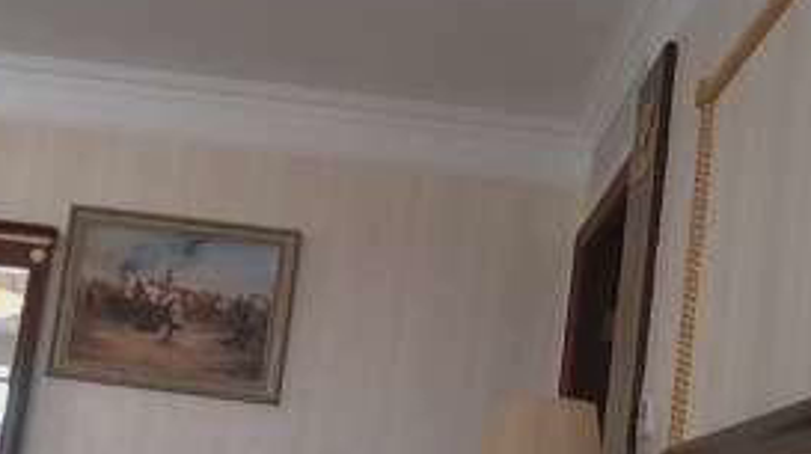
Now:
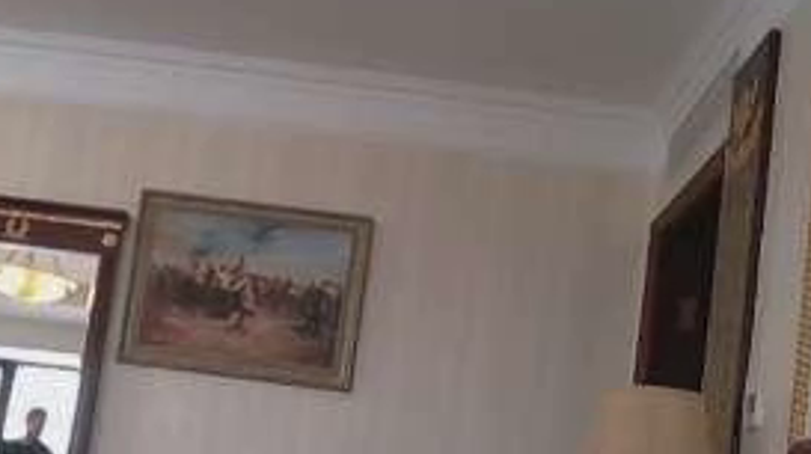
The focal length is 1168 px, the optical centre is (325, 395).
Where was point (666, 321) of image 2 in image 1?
[590, 333]
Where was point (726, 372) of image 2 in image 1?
[626, 381]
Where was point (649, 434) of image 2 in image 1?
[536, 442]
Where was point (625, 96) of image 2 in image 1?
[549, 110]
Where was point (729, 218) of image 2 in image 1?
[632, 228]
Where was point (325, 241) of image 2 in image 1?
[253, 255]
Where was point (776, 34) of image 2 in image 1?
[672, 47]
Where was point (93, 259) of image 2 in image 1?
[23, 274]
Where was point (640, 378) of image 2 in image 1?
[564, 389]
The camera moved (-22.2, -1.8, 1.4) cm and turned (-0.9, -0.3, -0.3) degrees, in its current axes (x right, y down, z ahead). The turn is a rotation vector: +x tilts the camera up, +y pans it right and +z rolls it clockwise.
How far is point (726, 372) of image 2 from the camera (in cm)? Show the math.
Same point in image 1: (626, 381)
Lens distortion: small
Without the rotation = (626, 381) rotated by (0.9, 0.3, 0.3) degrees = (633, 364)
Disparity in x = 633 - 726 = -93 px
Pixels from centre = 633 - 325 = 308 px
Depth = (focal length × move right - pixels from centre × move ahead) / disparity = (1168 × (-22.2) - 308 × 1.4) / (-93) = (-25929.6 - 431.2) / (-93) = -26360.8 / (-93) = 283.4 cm
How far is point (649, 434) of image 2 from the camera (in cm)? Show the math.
Same point in image 1: (536, 442)
Lens distortion: small
Without the rotation = (536, 442) rotated by (0.9, 0.3, 0.3) degrees = (542, 425)
Disparity in x = 542 - 649 = -107 px
Pixels from centre = 542 - 325 = 217 px
Depth = (focal length × move right - pixels from centre × move ahead) / disparity = (1168 × (-22.2) - 217 × 1.4) / (-107) = (-25929.6 - 303.8) / (-107) = -26233.4 / (-107) = 245.2 cm
